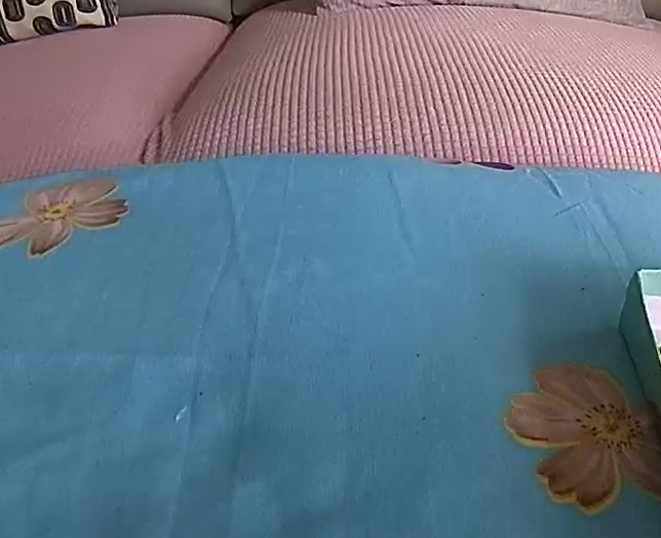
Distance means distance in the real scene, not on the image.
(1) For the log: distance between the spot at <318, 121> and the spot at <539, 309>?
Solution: 0.245 m
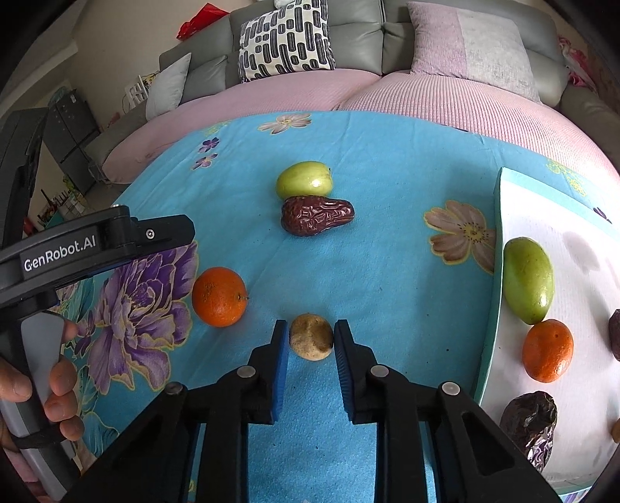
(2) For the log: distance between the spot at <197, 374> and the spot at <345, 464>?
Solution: 0.106 m
